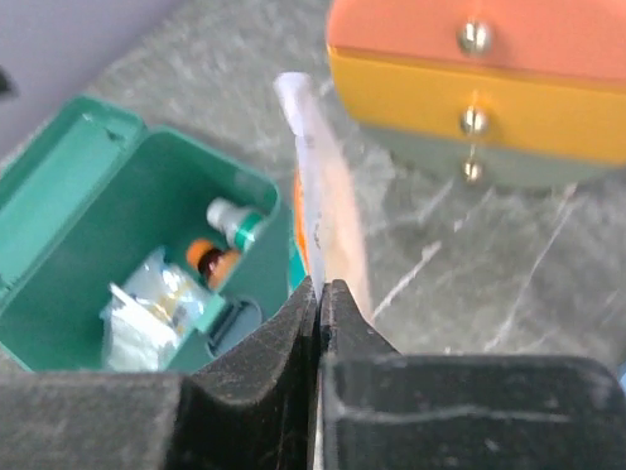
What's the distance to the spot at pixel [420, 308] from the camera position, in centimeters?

43.9

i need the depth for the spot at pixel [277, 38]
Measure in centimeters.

62.0

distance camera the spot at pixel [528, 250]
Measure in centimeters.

43.3

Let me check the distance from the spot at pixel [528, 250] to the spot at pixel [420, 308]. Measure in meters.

0.110

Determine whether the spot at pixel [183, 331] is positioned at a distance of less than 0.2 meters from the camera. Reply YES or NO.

NO.

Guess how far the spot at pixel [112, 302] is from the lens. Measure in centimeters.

47.1

